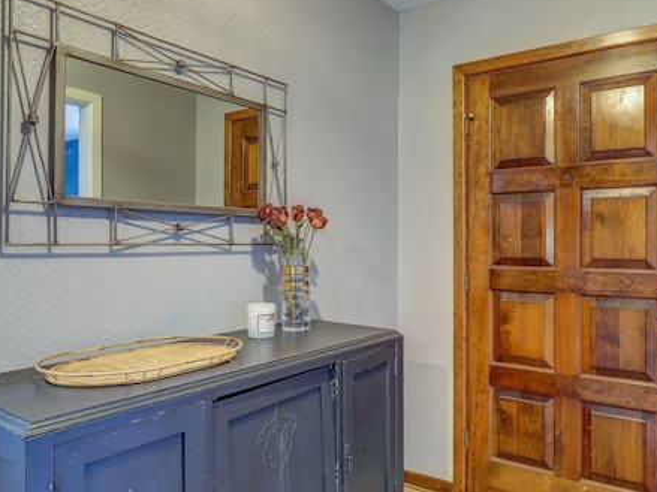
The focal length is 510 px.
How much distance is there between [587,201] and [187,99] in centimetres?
161

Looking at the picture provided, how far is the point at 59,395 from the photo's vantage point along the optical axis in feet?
3.42

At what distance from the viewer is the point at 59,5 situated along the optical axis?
4.40ft

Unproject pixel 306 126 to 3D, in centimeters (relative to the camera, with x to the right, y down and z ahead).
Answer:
(-9, -49, 208)

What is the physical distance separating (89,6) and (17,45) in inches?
9.1

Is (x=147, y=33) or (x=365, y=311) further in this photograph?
(x=365, y=311)

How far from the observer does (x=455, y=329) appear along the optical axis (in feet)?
7.89

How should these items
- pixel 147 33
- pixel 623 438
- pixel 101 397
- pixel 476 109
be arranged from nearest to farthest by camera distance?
pixel 101 397
pixel 147 33
pixel 623 438
pixel 476 109

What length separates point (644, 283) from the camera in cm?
193

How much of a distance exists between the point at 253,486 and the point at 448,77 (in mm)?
2017

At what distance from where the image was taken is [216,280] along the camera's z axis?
1731 mm

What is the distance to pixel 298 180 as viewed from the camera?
2.04m

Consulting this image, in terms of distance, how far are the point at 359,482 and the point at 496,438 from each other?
1024 mm

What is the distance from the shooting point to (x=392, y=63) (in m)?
2.60

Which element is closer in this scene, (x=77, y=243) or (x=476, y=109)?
(x=77, y=243)

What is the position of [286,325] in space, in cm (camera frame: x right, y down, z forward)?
(-14, 27, 175)

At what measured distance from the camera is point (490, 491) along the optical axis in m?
2.30

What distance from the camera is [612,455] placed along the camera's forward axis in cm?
200

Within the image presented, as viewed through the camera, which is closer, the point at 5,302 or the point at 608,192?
the point at 5,302

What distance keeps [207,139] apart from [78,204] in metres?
0.48

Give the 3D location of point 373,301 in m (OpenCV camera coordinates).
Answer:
(0.22, 0.27, 2.44)

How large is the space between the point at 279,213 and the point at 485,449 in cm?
151

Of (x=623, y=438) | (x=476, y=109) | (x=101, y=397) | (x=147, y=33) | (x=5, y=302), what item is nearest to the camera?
(x=101, y=397)
